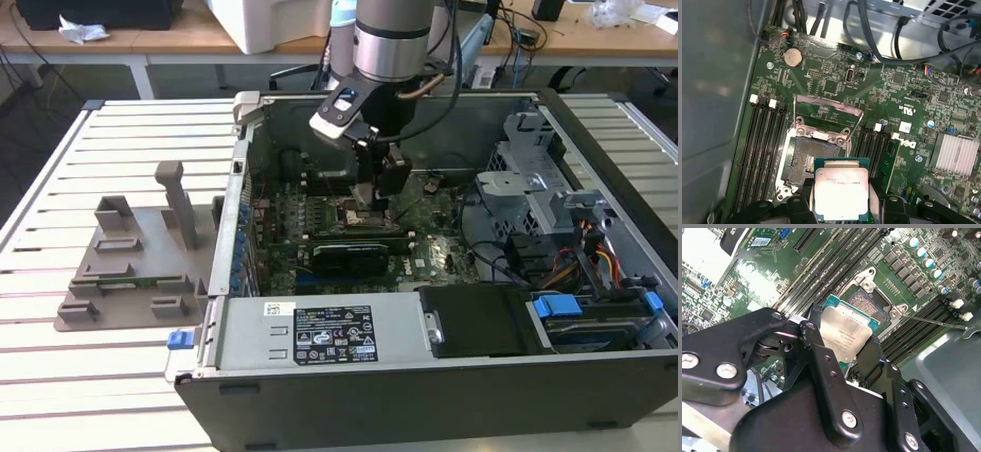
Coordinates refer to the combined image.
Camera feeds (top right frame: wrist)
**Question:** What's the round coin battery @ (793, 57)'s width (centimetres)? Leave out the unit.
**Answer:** 2.1

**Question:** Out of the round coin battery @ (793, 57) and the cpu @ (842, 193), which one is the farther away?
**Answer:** round coin battery

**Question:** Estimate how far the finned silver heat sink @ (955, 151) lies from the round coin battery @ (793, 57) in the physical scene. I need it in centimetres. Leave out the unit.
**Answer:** 21.6

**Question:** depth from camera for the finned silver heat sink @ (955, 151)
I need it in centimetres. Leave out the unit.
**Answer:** 21.4

